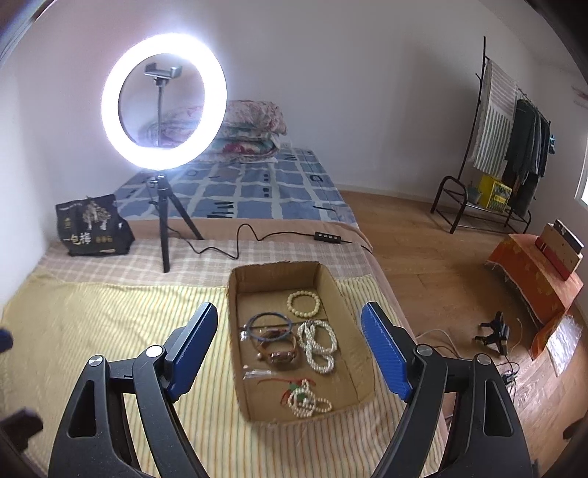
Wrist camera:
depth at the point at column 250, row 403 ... 247 millimeters
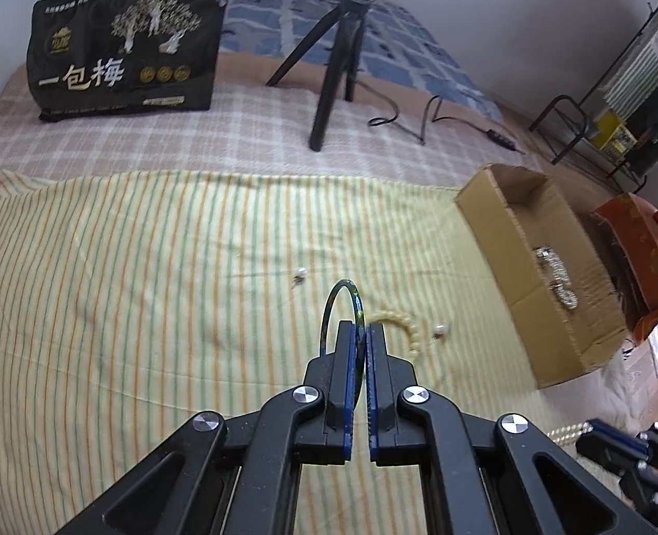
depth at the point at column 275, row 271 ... 245 millimeters
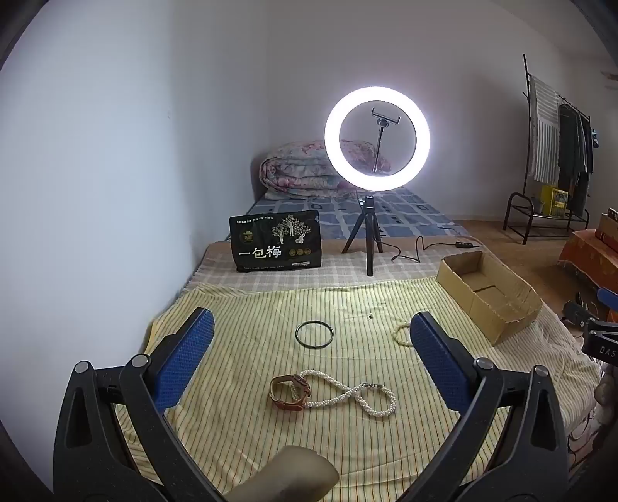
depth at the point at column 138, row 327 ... 358 millimeters
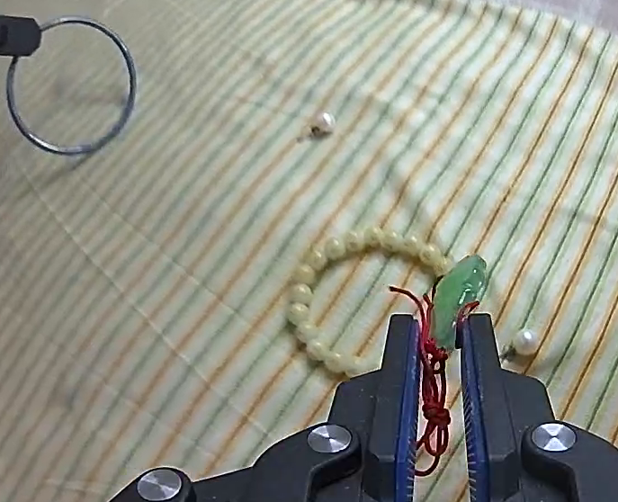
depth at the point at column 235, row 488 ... 75 millimeters
